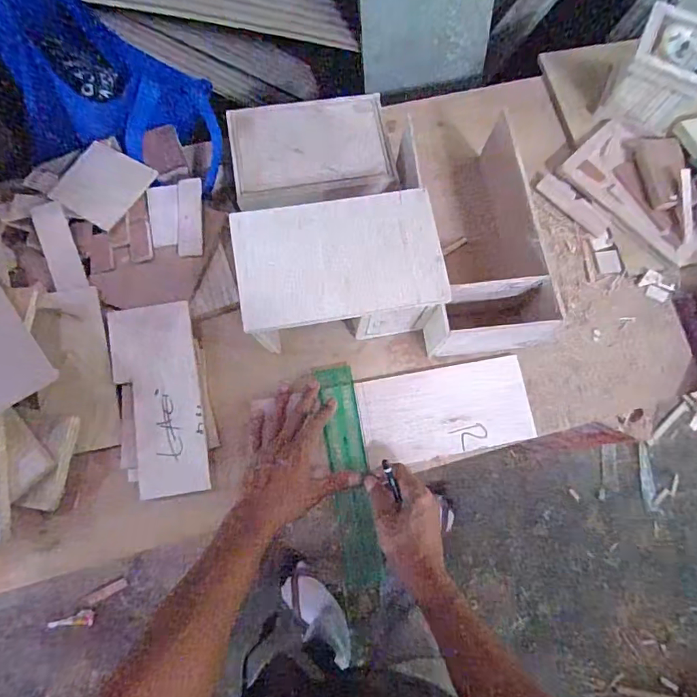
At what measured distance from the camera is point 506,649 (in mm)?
1270

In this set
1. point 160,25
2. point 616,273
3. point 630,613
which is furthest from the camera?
point 630,613

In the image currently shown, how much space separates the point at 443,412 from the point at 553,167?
41.5cm

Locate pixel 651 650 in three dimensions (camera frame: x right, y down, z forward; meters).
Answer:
(0.837, 0.835, 1.288)

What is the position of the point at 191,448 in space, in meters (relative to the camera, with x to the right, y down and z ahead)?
(-0.186, 0.118, 0.551)

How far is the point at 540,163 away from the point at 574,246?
144 millimetres

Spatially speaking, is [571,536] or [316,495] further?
[571,536]

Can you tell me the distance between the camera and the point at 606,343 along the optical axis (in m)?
0.638

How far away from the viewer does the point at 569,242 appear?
2.193 feet

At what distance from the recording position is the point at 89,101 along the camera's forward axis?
606 mm

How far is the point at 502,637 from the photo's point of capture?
127.5cm

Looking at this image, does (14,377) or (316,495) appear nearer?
(316,495)

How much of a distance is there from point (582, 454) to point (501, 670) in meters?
0.637

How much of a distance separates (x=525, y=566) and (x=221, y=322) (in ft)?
3.893

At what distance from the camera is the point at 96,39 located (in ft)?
1.898

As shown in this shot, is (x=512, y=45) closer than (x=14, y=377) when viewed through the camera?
No

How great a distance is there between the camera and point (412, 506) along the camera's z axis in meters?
0.501

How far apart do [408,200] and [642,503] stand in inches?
52.31

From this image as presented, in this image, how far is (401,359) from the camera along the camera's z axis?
0.611 metres

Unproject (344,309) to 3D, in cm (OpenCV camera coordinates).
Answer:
(-0.5, -4.2, 49.8)

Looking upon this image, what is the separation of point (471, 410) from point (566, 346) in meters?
0.164

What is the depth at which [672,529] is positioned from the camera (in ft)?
4.479

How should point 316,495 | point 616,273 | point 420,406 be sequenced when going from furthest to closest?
point 616,273 → point 420,406 → point 316,495
